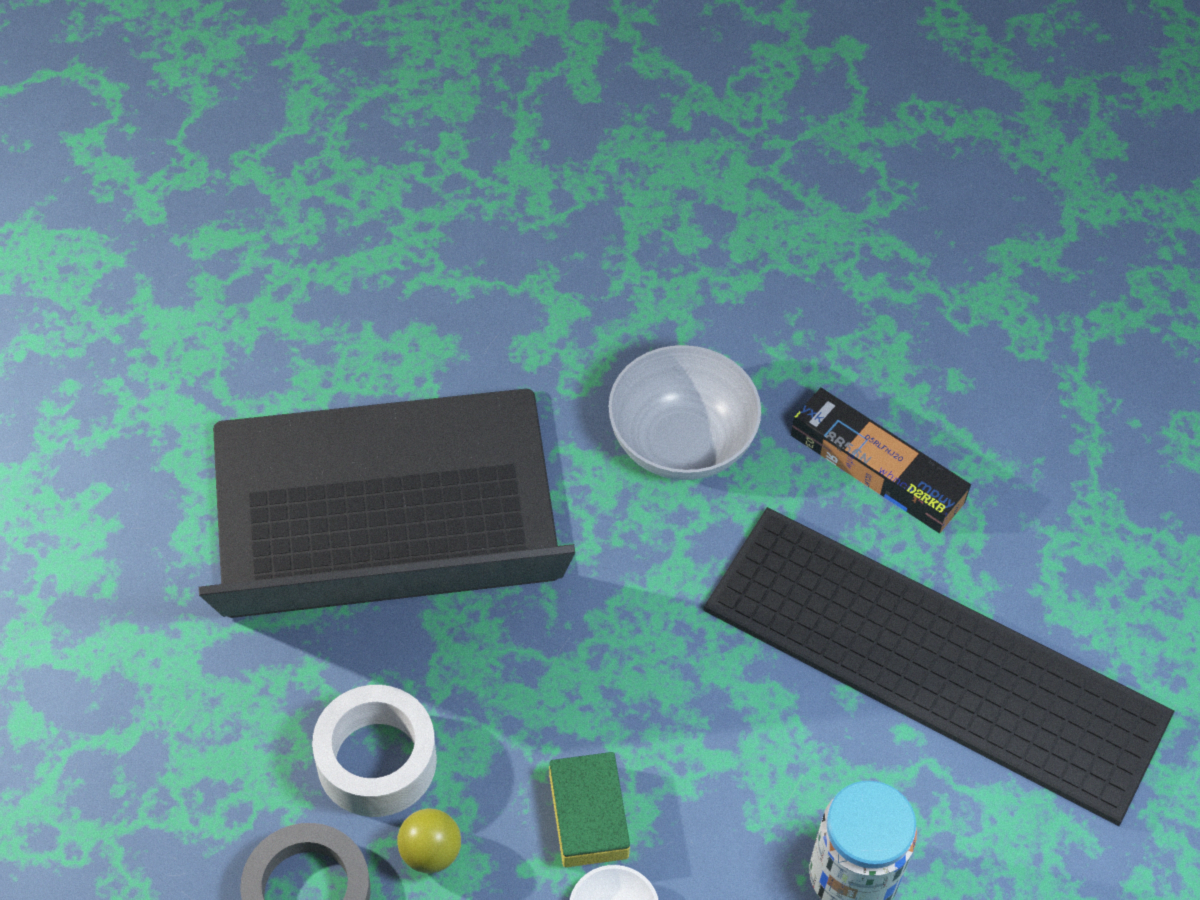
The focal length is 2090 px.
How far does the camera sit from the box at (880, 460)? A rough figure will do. The box at (880, 460) sits 2.1 m from the camera.
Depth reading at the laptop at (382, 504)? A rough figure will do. The laptop at (382, 504) lies at roughly 2.1 m from the camera.
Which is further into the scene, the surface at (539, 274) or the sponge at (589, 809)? Given the surface at (539, 274) and the sponge at (589, 809), the farther one from the lens is the surface at (539, 274).
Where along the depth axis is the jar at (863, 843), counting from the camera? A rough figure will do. Relative to the camera, the jar at (863, 843) sits at a depth of 1.8 m.
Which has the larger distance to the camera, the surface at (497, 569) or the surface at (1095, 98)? Measured from the camera, the farther of the surface at (497, 569) and the surface at (1095, 98) is the surface at (1095, 98).
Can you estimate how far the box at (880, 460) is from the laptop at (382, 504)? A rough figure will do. A straight line from the laptop at (382, 504) to the box at (880, 460) would be 0.5 m long.
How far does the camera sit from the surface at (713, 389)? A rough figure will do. The z-distance from the camera to the surface at (713, 389) is 2.1 m.
